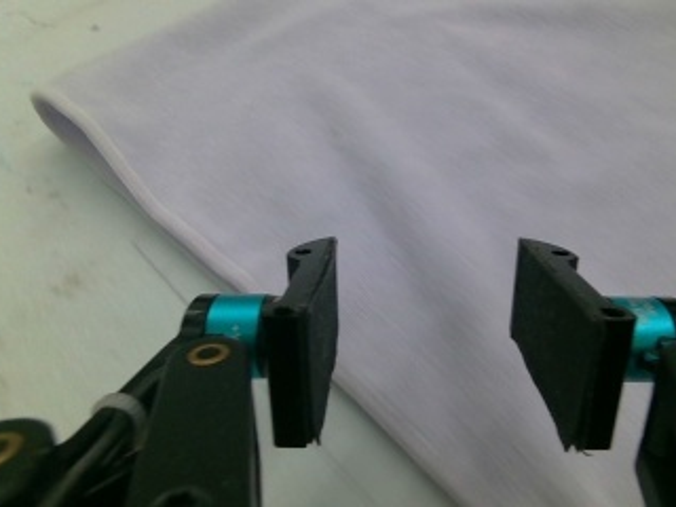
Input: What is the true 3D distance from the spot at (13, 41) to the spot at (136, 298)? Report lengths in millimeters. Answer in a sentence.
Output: The spot at (13, 41) and the spot at (136, 298) are 230 millimeters apart.
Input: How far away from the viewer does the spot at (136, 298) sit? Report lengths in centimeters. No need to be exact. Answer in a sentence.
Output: The z-distance from the camera to the spot at (136, 298) is 19 centimeters.
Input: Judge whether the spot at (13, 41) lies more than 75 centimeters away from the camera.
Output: No.
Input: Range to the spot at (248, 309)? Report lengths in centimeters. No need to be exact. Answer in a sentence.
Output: From the lens, the spot at (248, 309) is about 8 centimeters away.
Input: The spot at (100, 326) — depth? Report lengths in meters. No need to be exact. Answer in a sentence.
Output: Along the camera's viewing axis, the spot at (100, 326) is 0.18 meters out.
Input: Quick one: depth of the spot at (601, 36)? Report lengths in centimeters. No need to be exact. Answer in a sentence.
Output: The z-distance from the camera to the spot at (601, 36) is 25 centimeters.
